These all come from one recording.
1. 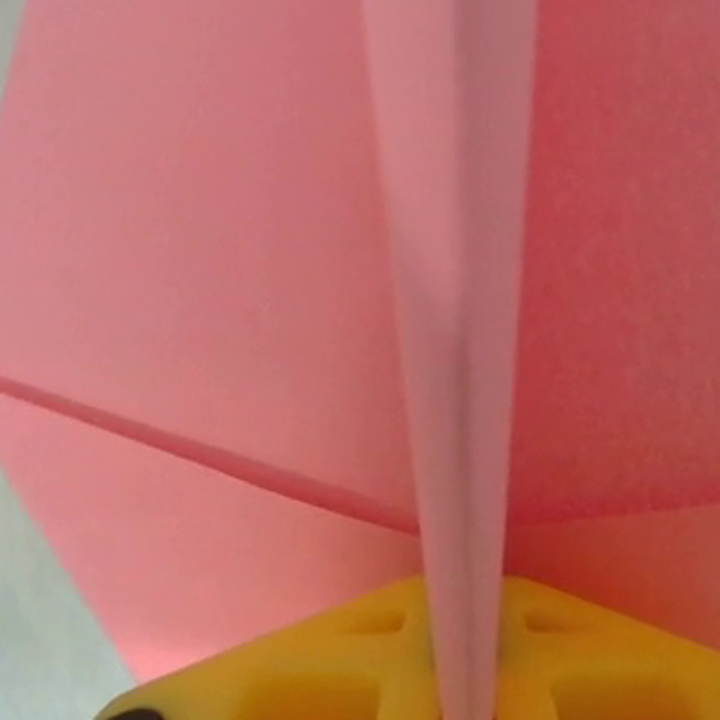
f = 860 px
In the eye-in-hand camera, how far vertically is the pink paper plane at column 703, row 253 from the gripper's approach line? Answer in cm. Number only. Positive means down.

-3.7

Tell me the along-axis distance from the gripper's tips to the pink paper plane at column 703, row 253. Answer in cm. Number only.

1.4

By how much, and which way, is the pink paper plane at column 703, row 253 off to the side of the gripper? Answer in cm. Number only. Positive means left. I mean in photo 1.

-2.5

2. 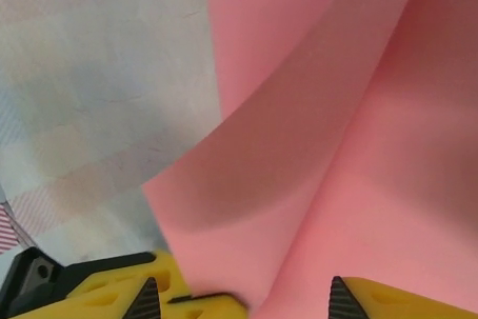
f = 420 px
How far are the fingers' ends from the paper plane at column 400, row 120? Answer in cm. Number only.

5.5

